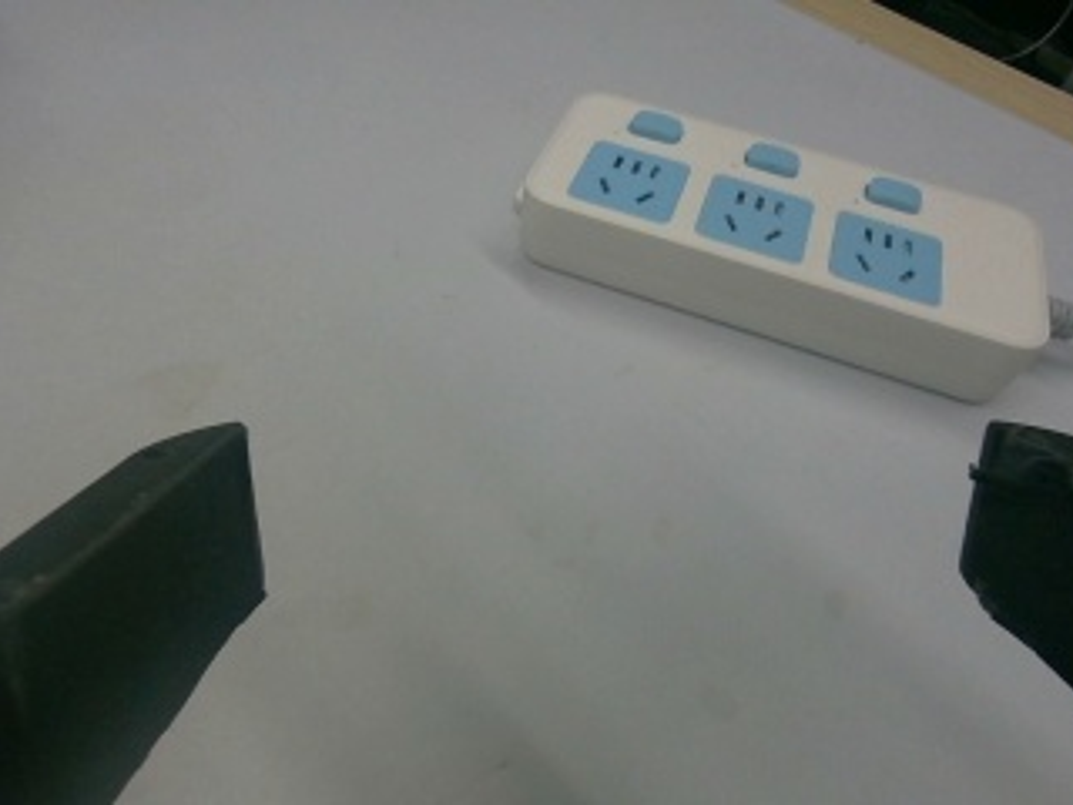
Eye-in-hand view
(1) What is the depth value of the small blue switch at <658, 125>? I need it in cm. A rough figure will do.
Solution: 26 cm
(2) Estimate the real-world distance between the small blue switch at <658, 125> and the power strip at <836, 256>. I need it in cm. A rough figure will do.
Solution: 8 cm
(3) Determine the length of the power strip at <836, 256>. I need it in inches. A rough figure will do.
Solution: 6 in
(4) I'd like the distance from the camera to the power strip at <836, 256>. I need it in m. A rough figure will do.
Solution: 0.23 m
